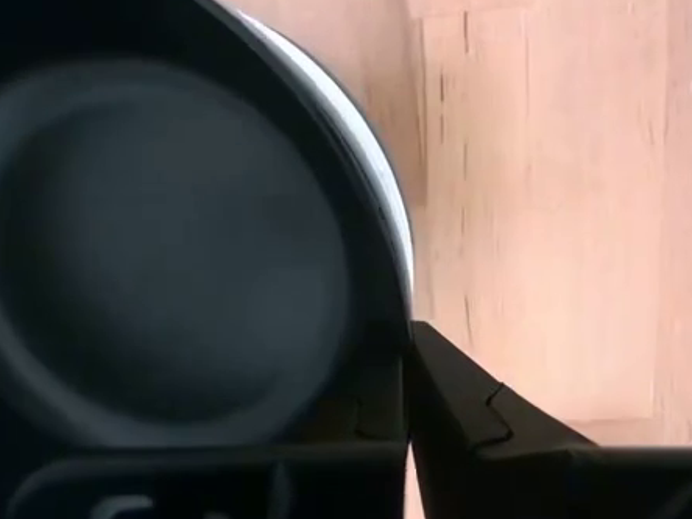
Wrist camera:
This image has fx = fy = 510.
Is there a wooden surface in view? Yes, a light wooden one.
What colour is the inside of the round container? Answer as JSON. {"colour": "black"}
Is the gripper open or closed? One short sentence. The gripper looks closed, with its dark fingers meeting near the bottom of the view.
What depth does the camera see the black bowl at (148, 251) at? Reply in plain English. It's 15.0 cm away.
